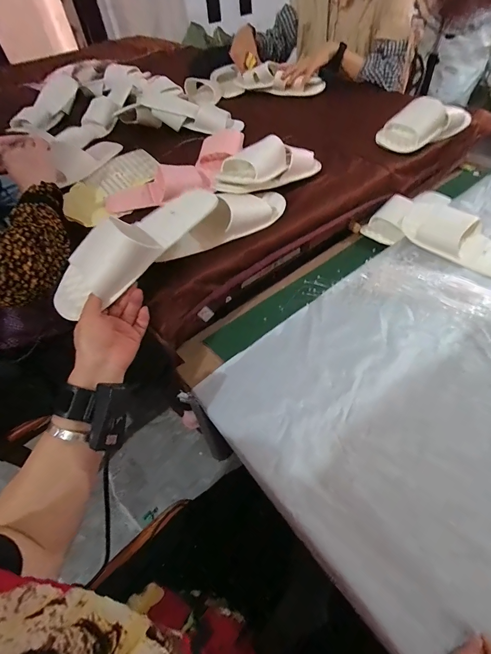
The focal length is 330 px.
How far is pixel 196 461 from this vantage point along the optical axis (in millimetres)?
1110

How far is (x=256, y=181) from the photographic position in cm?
56.3

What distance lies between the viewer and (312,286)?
0.596m

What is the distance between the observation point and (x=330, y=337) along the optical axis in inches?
21.23

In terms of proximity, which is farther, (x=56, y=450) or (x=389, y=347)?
(x=389, y=347)

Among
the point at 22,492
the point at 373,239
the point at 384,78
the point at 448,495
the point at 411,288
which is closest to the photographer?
the point at 22,492

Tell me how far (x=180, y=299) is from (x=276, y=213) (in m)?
0.237

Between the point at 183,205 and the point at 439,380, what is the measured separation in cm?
44.8

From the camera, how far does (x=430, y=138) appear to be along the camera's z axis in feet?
2.287

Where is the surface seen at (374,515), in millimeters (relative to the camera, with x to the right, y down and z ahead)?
(149, 220, 380)

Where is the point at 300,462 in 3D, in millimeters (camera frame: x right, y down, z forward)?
(72, 175, 424)

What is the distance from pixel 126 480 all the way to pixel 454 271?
1.073 meters

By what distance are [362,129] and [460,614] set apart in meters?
1.172

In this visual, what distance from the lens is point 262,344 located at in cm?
53.1

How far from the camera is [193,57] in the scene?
1.239 meters

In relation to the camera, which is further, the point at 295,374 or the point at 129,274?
the point at 295,374

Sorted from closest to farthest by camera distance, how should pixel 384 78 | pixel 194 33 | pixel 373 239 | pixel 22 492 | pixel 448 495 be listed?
1. pixel 22 492
2. pixel 448 495
3. pixel 373 239
4. pixel 384 78
5. pixel 194 33

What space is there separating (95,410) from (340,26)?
4.241 ft

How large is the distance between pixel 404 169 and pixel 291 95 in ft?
1.631

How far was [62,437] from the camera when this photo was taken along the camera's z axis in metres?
0.357

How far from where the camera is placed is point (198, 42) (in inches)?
68.84

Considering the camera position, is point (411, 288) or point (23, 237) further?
point (411, 288)

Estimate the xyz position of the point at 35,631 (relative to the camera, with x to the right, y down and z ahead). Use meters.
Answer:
(-0.119, 0.172, 0.185)
